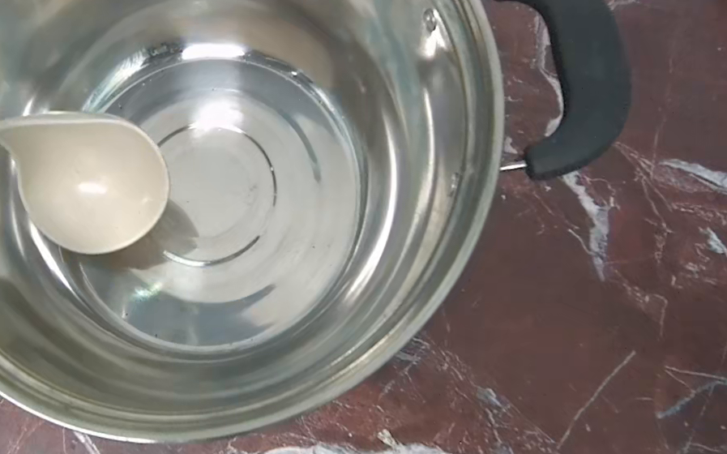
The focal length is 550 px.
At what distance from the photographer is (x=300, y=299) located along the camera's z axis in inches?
12.26

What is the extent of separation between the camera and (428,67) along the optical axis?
259 mm

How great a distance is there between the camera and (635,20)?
1.290ft

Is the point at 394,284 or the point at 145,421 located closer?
the point at 145,421

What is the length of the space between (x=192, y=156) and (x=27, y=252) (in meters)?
0.114

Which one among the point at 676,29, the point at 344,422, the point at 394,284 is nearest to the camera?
the point at 394,284

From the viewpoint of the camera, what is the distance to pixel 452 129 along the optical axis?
24.4 centimetres

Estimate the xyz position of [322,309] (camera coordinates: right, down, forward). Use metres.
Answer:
(-0.024, 0.040, 0.303)

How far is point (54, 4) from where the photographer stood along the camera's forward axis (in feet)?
0.852

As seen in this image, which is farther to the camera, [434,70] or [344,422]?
[344,422]

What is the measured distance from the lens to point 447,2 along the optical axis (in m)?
0.246

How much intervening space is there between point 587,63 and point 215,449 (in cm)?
23.3

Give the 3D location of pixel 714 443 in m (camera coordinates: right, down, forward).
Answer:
(0.152, 0.092, 0.328)

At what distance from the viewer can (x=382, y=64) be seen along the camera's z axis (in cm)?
28.5

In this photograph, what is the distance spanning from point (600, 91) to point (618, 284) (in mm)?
143

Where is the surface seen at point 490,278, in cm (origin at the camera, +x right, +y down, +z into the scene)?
(6.2, 2.5, 33.5)

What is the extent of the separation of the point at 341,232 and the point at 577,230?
125 mm

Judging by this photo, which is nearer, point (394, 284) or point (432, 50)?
point (394, 284)

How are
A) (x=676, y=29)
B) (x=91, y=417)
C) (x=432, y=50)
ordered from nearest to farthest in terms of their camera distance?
(x=91, y=417)
(x=432, y=50)
(x=676, y=29)

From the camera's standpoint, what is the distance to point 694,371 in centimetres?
33.6

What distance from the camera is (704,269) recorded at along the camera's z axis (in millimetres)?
352

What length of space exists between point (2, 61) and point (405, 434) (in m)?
0.279

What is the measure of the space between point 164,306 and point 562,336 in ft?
0.687
